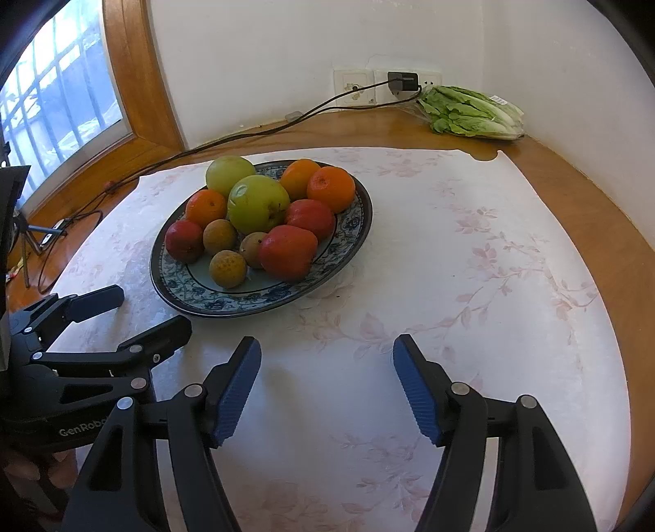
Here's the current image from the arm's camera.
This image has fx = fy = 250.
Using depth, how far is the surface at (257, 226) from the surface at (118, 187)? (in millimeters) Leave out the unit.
472
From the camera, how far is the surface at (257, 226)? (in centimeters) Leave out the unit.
15.6
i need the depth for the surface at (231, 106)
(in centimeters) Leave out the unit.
38.8
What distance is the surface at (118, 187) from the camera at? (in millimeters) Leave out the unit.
369
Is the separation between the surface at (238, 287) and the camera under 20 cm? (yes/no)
yes
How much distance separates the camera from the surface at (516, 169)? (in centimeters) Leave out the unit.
22.1
